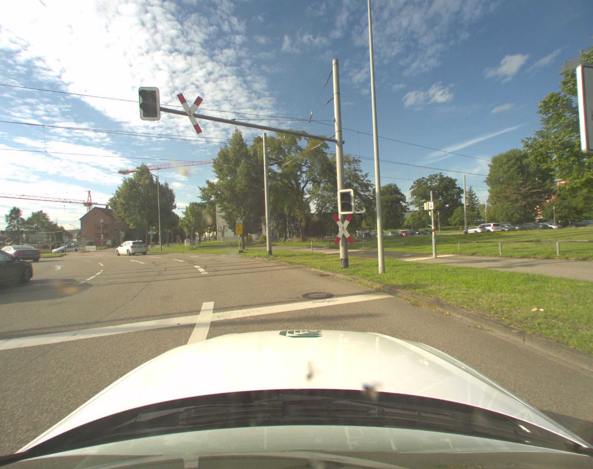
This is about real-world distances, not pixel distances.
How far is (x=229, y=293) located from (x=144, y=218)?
3174 cm

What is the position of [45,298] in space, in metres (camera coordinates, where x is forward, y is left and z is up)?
(7.13, 6.93, -1.73)

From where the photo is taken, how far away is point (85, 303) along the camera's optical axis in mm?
6315

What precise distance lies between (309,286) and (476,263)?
7.39 meters

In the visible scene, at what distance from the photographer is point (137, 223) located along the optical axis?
1489 inches

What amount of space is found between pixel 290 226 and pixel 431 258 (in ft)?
99.0

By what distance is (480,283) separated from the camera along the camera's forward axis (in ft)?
20.6

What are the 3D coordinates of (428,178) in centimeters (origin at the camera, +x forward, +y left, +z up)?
(7307, -3741, 1564)

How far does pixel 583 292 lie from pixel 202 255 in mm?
22554

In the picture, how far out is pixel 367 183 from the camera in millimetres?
36751

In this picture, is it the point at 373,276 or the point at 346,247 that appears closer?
the point at 373,276

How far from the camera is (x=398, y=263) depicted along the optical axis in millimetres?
11416

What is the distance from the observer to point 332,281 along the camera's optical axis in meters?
8.29

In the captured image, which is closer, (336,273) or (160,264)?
(336,273)

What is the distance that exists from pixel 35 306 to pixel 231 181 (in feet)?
59.7

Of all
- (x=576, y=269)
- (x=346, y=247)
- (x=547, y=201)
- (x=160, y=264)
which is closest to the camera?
(x=576, y=269)

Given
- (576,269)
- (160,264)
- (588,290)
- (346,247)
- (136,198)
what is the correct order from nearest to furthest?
1. (588,290)
2. (576,269)
3. (160,264)
4. (346,247)
5. (136,198)

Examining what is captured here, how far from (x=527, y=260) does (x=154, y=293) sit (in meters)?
13.7

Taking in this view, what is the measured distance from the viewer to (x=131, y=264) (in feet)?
54.9

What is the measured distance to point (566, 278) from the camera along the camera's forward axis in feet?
21.3

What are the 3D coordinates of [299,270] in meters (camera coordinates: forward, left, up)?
(10.96, -0.13, -1.50)

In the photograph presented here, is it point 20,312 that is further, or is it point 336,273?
point 336,273

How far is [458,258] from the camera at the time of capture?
41.1ft
